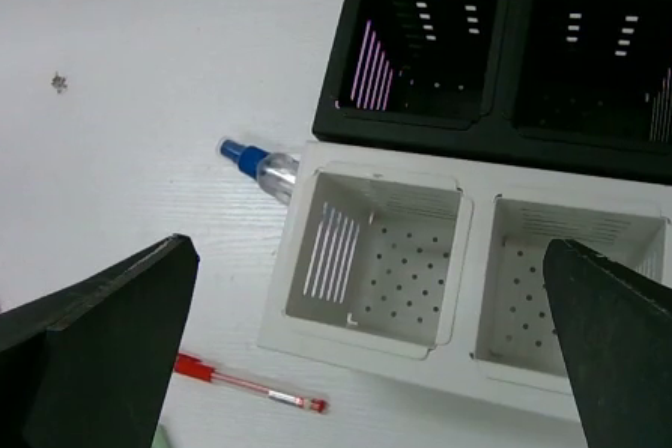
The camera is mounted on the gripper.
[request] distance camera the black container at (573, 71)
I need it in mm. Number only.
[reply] 372
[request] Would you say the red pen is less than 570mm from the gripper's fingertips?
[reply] yes
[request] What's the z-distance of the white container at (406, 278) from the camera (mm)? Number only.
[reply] 379
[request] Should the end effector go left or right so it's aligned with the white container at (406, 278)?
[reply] right
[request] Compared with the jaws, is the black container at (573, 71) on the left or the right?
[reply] right
